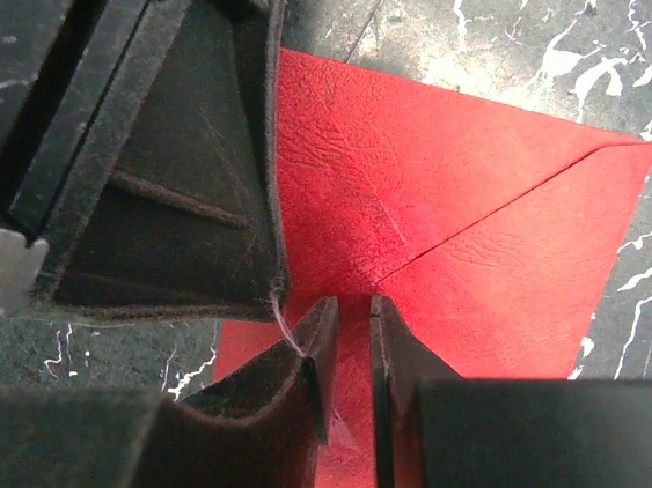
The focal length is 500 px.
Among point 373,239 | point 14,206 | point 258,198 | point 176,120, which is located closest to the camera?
point 14,206

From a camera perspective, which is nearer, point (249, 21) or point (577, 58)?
point (249, 21)

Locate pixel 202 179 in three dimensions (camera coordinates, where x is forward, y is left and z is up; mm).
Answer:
(105, 25, 13)

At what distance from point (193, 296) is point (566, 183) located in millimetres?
102

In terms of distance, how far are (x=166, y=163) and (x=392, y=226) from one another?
0.224 ft

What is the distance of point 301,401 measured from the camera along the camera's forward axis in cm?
8.3

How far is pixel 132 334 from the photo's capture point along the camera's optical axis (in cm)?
16.2

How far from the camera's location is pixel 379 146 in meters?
0.138

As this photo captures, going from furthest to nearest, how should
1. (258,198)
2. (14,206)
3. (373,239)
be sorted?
(373,239) → (258,198) → (14,206)

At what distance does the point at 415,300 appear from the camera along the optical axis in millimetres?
149

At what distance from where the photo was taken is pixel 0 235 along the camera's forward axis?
53mm

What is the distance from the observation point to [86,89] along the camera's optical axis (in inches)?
2.65

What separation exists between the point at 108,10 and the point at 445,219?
100 mm

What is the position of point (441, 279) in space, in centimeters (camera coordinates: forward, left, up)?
(14.6, -3.4, -1.0)

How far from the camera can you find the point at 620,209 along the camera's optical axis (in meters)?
0.135

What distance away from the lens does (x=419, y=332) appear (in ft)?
0.496

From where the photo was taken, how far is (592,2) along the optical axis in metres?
0.125

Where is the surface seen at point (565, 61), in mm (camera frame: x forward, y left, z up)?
(129, -65, 49)

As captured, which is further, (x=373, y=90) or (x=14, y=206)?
(x=373, y=90)

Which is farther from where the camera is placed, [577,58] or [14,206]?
[577,58]

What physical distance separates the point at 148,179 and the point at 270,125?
0.029m

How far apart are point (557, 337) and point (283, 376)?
100 millimetres

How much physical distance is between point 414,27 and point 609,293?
0.098 meters
